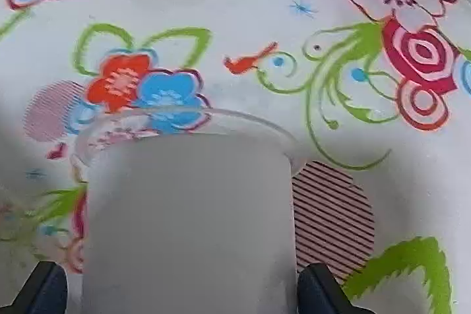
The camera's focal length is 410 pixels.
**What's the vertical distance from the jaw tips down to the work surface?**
About 1.1 inches.

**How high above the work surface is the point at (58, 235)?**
About 0.0 inches.

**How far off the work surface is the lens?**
About 6.2 inches.

